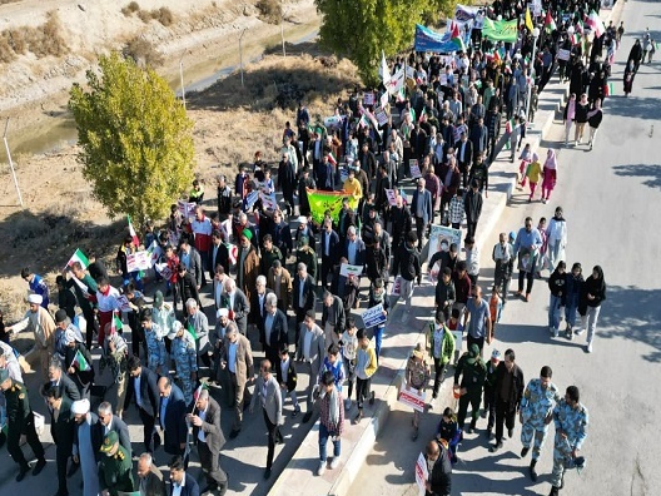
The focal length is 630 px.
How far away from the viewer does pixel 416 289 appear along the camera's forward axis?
11.8 m

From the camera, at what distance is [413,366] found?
326 inches

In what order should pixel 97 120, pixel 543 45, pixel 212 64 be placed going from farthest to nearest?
1. pixel 212 64
2. pixel 543 45
3. pixel 97 120

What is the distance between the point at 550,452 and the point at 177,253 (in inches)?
269

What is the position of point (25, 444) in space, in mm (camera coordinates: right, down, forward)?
(-4256, 2736, 8955)

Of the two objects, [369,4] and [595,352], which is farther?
[369,4]

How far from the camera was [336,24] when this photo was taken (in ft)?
82.1

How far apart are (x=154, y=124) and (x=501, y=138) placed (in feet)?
32.3

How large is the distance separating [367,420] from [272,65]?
1029 inches

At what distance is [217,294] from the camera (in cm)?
988

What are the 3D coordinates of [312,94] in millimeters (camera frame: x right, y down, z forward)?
(-775, -6584, 27015)

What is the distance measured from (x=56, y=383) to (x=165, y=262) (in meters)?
3.99

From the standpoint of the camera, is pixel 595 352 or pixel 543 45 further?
pixel 543 45

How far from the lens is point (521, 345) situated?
34.2 ft

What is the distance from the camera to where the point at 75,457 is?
810cm

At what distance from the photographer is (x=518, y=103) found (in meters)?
17.8

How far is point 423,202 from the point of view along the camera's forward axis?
12336 mm

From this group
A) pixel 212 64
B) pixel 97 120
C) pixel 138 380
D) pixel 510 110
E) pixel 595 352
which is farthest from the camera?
pixel 212 64

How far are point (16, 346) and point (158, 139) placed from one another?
5066 millimetres

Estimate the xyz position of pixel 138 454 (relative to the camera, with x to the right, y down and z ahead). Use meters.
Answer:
(-2.64, 2.83, 8.78)

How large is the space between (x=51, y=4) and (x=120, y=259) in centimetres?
3427

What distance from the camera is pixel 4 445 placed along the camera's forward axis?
356 inches

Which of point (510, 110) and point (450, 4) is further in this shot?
point (450, 4)
